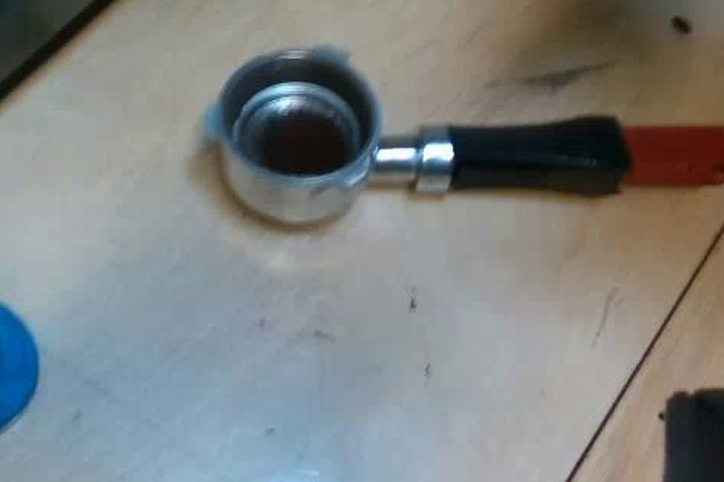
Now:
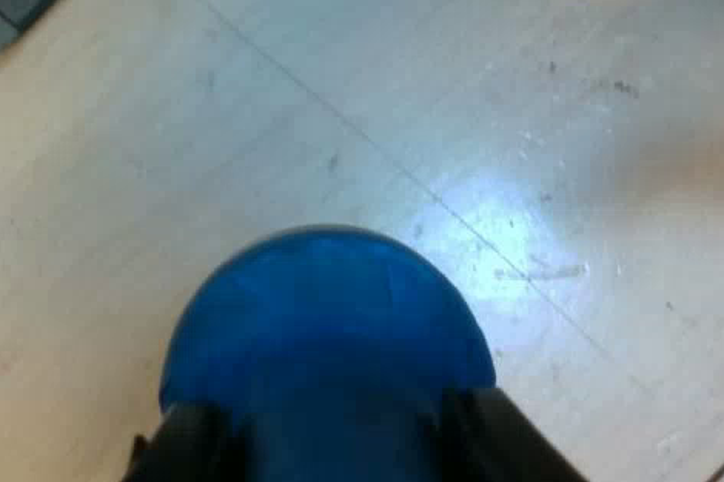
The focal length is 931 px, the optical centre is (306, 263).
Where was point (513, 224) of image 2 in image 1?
[245, 458]
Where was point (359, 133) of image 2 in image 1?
[100, 391]
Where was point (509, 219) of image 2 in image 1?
[240, 454]
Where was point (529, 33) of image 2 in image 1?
[240, 297]
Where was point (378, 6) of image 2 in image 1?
[111, 285]
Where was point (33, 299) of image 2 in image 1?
out of view
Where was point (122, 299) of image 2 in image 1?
out of view
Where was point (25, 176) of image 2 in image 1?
out of view
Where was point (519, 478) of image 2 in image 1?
on the gripper
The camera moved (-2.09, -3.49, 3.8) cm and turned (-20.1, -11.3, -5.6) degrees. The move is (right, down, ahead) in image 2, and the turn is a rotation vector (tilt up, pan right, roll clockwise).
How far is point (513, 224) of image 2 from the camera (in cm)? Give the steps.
In image 1: (245, 458)
Lens distortion: small
Corrected for the turn = (245, 458) rotated by (20.1, 11.3, 5.6) degrees = (428, 130)
Shift in y = 130 − 224 = -94 px
Pixels from centre = 130 − 263 = -133 px
Depth = (focal length × move down − pixels from centre × move ahead) ÷ shift = (931 × (-3.49) − (-133) × 3.8) ÷ (-94) = (-3249.19 − (-505.4)) ÷ (-94) = -2743.79 ÷ (-94) = 29.2 cm
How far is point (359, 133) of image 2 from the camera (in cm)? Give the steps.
In image 1: (100, 391)
Lens distortion: small
Corrected for the turn = (100, 391) rotated by (20.1, 11.3, 5.6) degrees = (291, 49)
Shift in y = 49 − 133 = -84 px
Pixels from centre = 49 − 263 = -214 px
Depth = (focal length × move down − pixels from centre × move ahead) ÷ shift = (931 × (-3.49) − (-214) × 3.8) ÷ (-84) = (-3249.19 − (-813.2)) ÷ (-84) = -2435.99 ÷ (-84) = 29.0 cm
